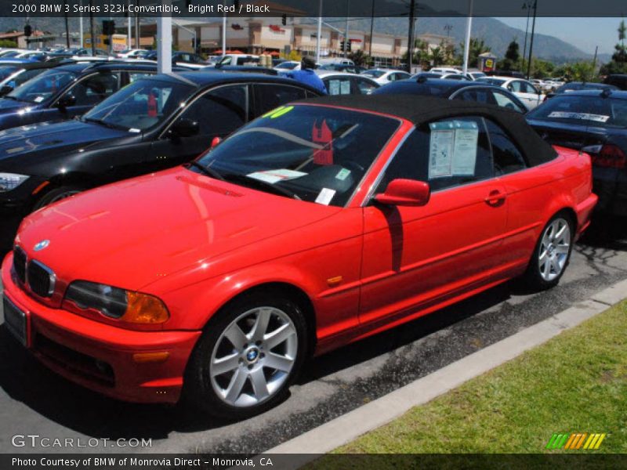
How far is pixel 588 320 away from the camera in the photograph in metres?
4.57

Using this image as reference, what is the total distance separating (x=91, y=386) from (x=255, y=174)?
163 cm

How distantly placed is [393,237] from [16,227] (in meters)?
3.41

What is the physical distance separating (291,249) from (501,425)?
4.48 feet

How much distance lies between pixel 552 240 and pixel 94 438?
12.3 feet

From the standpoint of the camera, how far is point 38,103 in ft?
29.1

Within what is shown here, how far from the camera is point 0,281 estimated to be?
5203 mm

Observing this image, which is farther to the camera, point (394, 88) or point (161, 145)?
point (394, 88)

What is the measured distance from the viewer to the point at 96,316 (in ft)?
9.97

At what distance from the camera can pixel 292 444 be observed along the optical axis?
120 inches

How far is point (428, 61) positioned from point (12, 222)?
7895cm

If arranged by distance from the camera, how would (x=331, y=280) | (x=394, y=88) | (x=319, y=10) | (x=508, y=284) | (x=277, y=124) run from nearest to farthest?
1. (x=331, y=280)
2. (x=277, y=124)
3. (x=508, y=284)
4. (x=394, y=88)
5. (x=319, y=10)

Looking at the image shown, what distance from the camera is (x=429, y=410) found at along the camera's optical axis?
10.8ft

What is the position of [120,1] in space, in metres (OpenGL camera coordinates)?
(-23.35, 28.18, -78.31)

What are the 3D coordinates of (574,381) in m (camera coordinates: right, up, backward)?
(1.47, -0.82, -3.64)

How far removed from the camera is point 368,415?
330 cm

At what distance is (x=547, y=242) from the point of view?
17.0ft

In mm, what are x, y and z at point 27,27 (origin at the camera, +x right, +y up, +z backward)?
(-19085, 13901, -43281)

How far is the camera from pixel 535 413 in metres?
3.31

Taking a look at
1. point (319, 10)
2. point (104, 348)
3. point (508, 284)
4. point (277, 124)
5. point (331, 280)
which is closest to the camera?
point (104, 348)

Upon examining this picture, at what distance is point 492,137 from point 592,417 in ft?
7.11
